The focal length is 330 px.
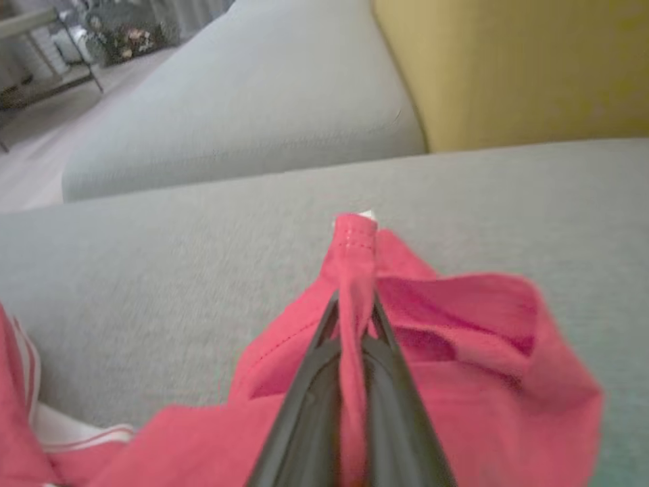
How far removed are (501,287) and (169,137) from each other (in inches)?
19.64

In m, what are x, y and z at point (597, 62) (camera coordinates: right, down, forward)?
(0.273, -0.183, 0.319)

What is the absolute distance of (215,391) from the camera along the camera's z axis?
0.514 ft

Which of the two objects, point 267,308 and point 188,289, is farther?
point 188,289

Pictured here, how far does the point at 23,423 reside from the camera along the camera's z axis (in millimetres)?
126

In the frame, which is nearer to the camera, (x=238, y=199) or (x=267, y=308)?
(x=267, y=308)

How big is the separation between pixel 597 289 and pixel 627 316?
0.061 feet

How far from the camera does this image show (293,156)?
463 mm

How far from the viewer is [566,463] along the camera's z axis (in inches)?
3.71

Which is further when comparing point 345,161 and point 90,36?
point 90,36

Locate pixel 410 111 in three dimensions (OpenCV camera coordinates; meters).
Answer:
(0.127, -0.194, 0.498)

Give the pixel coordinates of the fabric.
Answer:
[355,270]

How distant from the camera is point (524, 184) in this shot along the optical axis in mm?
246

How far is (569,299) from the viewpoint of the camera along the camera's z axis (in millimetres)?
161

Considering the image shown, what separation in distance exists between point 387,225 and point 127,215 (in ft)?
0.752

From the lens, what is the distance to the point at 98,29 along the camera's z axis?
266.3cm

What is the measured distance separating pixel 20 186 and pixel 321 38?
1364mm

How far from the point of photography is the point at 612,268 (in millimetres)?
171
